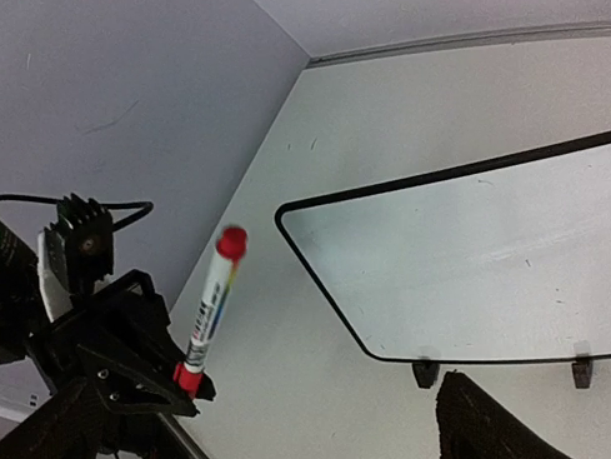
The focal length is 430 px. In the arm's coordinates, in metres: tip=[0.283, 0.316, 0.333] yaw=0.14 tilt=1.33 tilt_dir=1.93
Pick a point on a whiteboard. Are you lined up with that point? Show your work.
Whiteboard: at (532, 255)
Going straight down, the gripper lands at: (537, 449)
Gap right in the picture ≈ 0.057 m
Gap up in the picture ≈ 0.110 m
Picture right, in the arm's axes = (cos(yaw), sin(yaw)) = (cos(0.14), sin(0.14)) = (0.990, 0.140)
Picture up, in the arm's axes = (-sin(yaw), cos(yaw)) = (-0.140, 0.990)
Move = gap right * picture right + gap up * picture up = 0.057 * (0.990, 0.140) + 0.110 * (-0.140, 0.990) = (0.041, 0.117) m
Goal = tip + move = (0.283, 0.316) + (0.041, 0.117) = (0.324, 0.433) m
Length of the move = sqrt(0.041^2 + 0.117^2) = 0.124 m
Lined up (within 0.02 m)? 0.124 >= 0.02, so no
